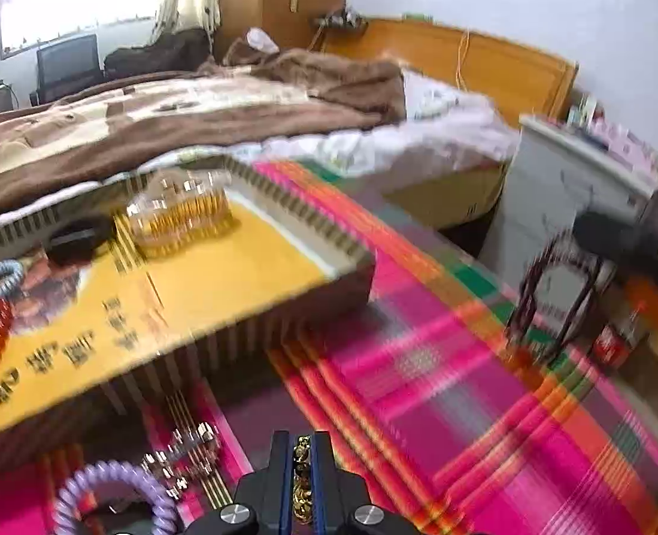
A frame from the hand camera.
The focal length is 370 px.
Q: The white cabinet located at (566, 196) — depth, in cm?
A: 80.3 cm.
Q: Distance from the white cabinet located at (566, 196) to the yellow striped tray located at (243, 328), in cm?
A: 93.9 cm.
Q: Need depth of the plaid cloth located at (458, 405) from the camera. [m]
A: 0.182 m.
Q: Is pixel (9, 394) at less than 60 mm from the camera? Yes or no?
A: No.
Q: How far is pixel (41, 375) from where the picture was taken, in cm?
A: 15.6 cm.
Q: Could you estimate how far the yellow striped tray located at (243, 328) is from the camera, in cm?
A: 17.4 cm.
